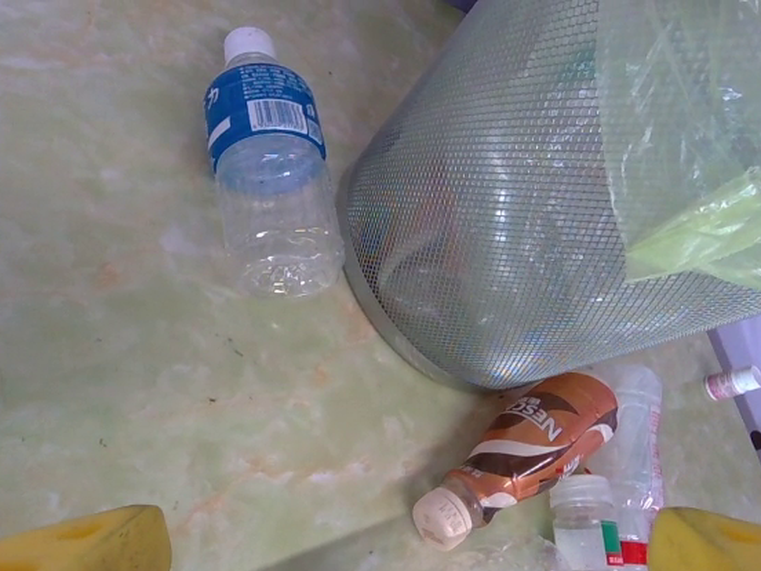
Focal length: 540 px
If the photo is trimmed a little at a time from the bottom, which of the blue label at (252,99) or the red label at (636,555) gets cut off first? the red label
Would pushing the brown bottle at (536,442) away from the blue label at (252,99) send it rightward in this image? yes
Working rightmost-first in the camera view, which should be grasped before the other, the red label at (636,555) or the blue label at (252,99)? the red label
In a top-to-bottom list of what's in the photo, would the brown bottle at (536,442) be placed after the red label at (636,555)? no
